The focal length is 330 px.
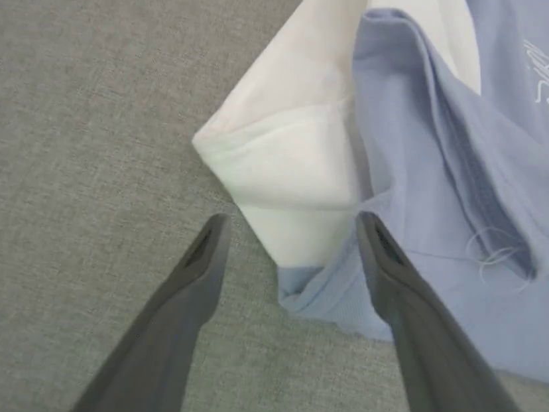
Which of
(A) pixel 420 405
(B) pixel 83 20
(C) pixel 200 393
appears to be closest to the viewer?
(A) pixel 420 405

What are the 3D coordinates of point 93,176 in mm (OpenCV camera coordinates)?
(-77, -13, 138)

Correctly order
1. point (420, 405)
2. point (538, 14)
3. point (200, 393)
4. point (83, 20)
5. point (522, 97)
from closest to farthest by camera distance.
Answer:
point (420, 405), point (200, 393), point (83, 20), point (522, 97), point (538, 14)

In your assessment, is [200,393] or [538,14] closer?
[200,393]

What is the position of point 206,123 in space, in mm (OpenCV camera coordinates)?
(-31, -38, 148)

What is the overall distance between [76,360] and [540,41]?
332 millimetres

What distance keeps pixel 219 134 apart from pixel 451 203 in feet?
0.354

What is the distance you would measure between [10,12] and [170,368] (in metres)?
0.193

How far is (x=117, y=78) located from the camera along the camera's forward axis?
0.496 ft

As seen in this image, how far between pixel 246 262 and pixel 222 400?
0.179 ft

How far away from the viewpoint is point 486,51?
18.4 cm

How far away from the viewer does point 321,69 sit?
0.166 metres

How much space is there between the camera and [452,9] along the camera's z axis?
16.5cm

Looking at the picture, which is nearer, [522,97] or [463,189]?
[463,189]

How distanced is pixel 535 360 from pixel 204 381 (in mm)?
155

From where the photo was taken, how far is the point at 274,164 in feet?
0.443

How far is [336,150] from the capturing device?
0.142 m

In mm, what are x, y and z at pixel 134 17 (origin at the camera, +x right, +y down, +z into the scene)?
(-72, -97, 163)

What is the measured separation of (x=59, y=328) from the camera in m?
0.124

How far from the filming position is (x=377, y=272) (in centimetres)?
8.3

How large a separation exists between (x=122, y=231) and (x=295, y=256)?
7.3 cm

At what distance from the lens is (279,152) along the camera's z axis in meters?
0.135

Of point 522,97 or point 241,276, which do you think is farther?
point 522,97
